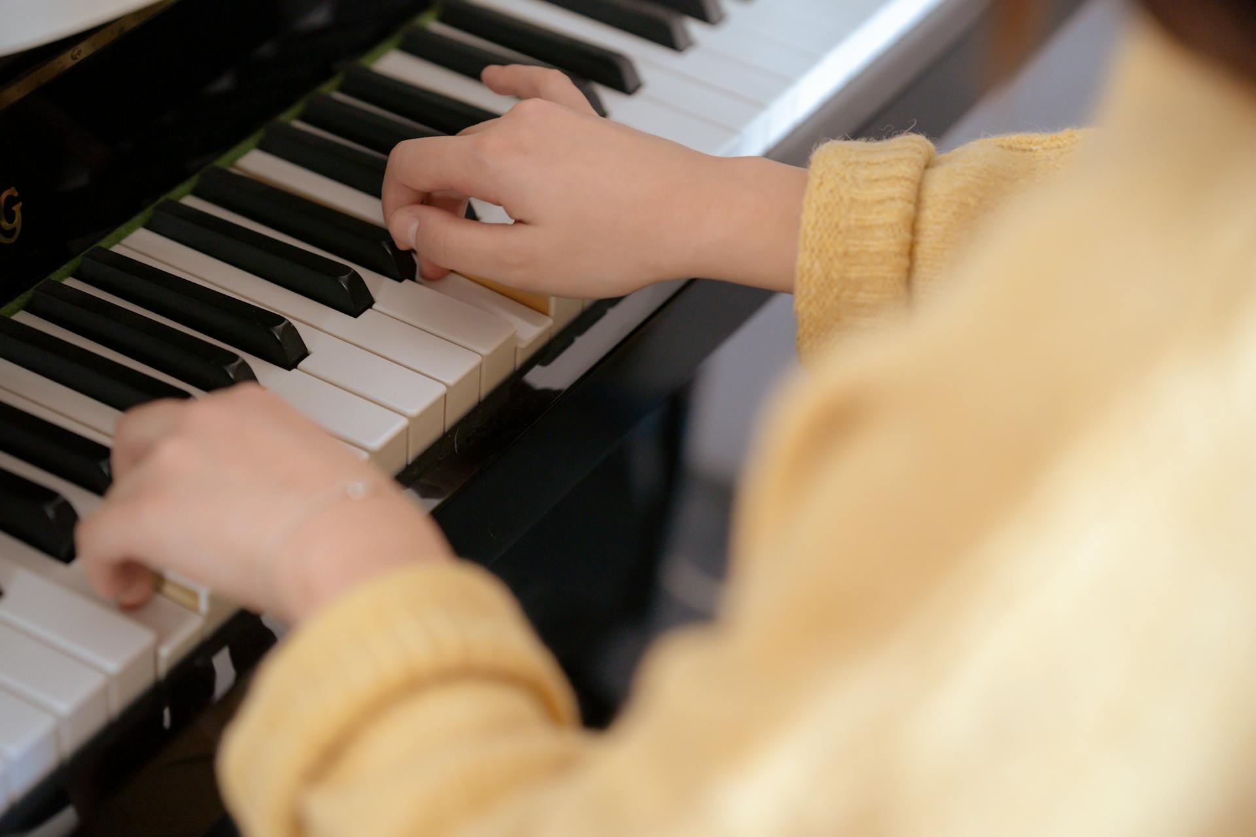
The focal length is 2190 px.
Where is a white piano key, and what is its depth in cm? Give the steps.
Location: (378, 384)
Endpoints: (69, 278), (442, 414)
Span in the image = √((442 − 69)² + (414 − 278)²) = 397 px
Real span ≈ 14.1 cm
Distance from the camera = focal length × real span ÷ span in the image = 2190 × 14.1 ÷ 397 = 77.8 cm
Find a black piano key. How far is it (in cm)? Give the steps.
Location: (196, 308)
Endpoints: (83, 260), (307, 353)
Span in the image = √((307 − 83)² + (353 − 260)²) = 243 px
Real span ≈ 8.8 cm
Distance from the camera = focal length × real span ÷ span in the image = 2190 × 8.8 ÷ 243 = 79.3 cm
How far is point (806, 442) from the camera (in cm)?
55.1
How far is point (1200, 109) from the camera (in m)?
0.53
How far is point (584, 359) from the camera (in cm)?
83.8
